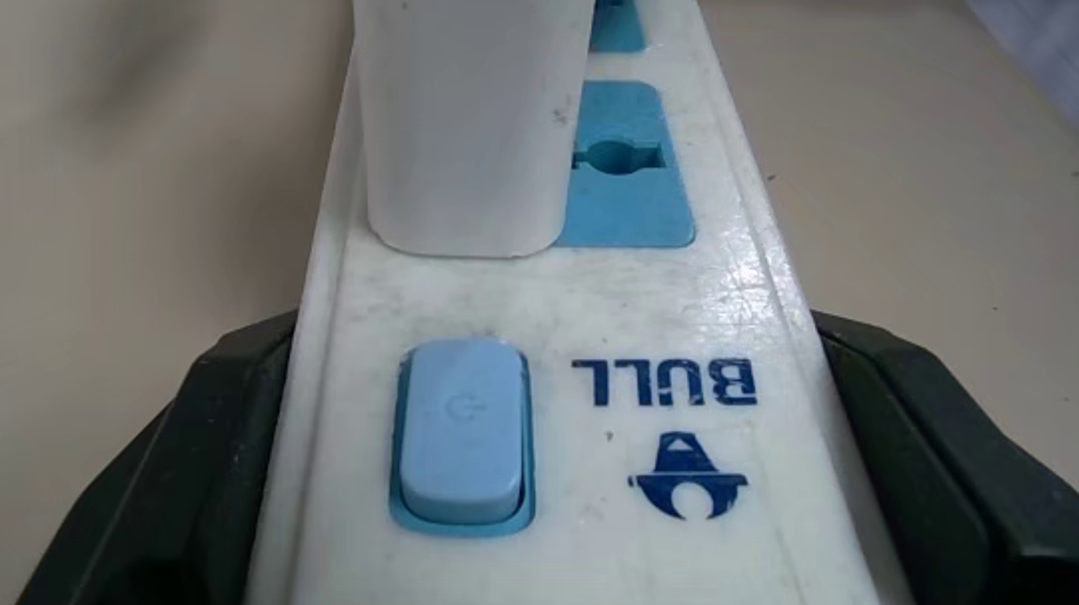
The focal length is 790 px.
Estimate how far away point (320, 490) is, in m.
0.070
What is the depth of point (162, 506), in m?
0.063
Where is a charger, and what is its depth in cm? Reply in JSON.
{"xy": [476, 6], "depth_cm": 7.0}
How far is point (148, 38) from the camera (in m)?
0.171
